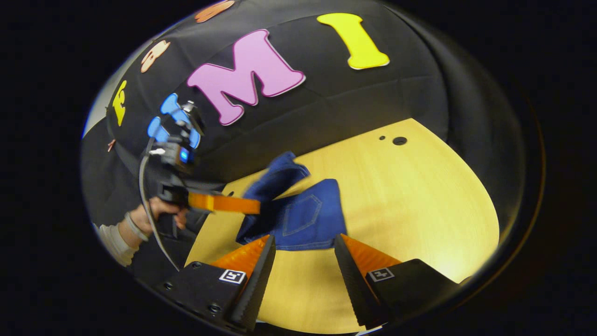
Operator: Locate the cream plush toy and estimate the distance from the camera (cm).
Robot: No cream plush toy in this image.
Operator: How far are point (264, 252) and point (312, 134) from each other?
Robot: 55.0 centimetres.
Operator: Camera-wise, point (332, 220) or the jeans, which is closer?
Robot: Point (332, 220).
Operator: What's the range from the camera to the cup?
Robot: No cup visible.
Operator: The table at (419, 200) vs point (252, 280): is the first one nearer the camera?
Robot: No.
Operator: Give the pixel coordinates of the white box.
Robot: White box not found.
